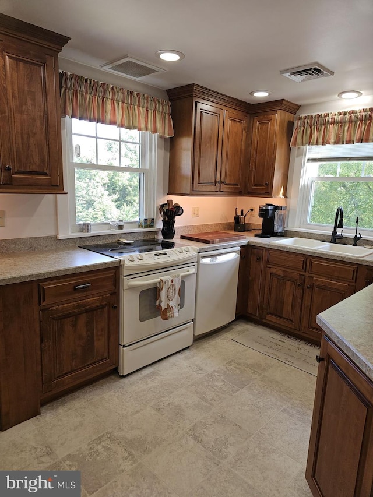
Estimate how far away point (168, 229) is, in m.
3.295
